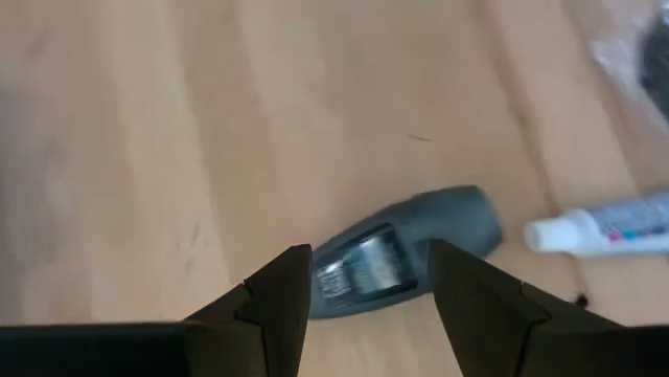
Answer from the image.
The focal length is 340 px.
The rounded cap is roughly 16 mm across.
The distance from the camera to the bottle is 163 mm.
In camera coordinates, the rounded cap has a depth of 167 mm.
